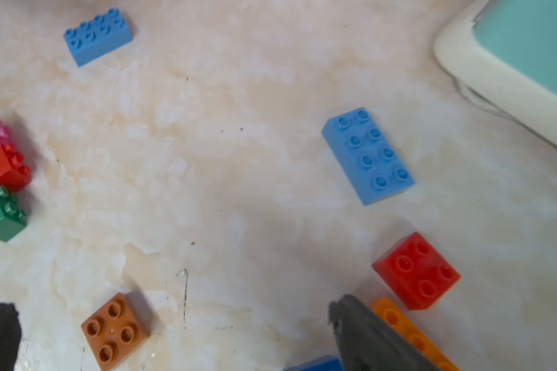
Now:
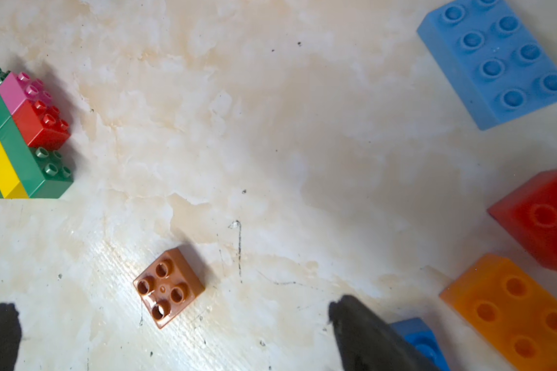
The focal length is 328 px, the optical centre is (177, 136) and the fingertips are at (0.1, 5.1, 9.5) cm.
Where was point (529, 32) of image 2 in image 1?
[387, 141]
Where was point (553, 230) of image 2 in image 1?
[410, 275]
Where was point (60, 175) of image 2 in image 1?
[16, 216]
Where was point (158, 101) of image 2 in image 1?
[122, 160]
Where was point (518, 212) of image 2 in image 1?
[390, 262]
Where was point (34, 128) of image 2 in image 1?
[0, 167]
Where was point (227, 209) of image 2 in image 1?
[176, 258]
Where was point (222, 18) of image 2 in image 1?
[184, 101]
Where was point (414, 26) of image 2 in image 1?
[320, 128]
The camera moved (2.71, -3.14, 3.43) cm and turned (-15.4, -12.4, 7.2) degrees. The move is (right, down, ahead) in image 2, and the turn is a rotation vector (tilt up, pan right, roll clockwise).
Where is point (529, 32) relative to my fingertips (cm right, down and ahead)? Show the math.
In image 1: (387, 141)
Lens distortion: small, but non-square pixels can throw off triangulation
Depth ≈ 16.2 cm
Right of the camera ≈ 17.5 cm
Down from the camera ≈ -4.8 cm
Offset = (right, down, depth) − fingertips = (17.5, -4.8, 16.2) − (0.1, 5.1, 9.5) = (17.4, -9.9, 6.7) cm
Is that point where the fingertips would close? no
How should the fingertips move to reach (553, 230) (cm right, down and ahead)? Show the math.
In image 1: (410, 275)
Lens distortion: small, but non-square pixels can throw off triangulation
Depth ≈ 14.5 cm
Right of the camera ≈ 16.7 cm
Down from the camera ≈ 4.0 cm
Offset = (right, down, depth) − fingertips = (16.7, 4.0, 14.5) − (0.1, 5.1, 9.5) = (16.6, -1.1, 5.0) cm
Is that point where the fingertips would close? no
